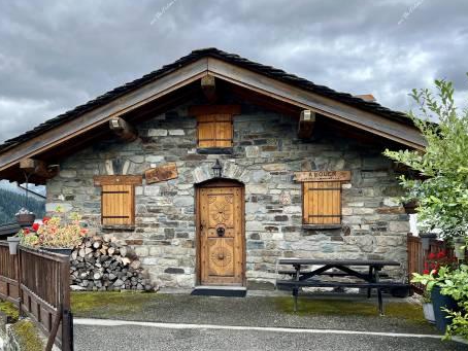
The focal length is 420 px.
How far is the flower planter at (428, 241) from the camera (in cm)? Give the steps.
Opposite edges: (427, 232), (427, 251)
True size ≈ 26.8 cm
Apparent size = 251 − 232 = 19 px
Depth = focal length × true size / apparent size = 420 × 26.8 / 19 = 592.4 cm
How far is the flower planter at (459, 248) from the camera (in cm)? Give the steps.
Opposite edges: (459, 236), (459, 259)
True size ≈ 25.7 cm
Apparent size = 259 − 236 = 23 px
Depth = focal length × true size / apparent size = 420 × 25.7 / 23 = 469.3 cm
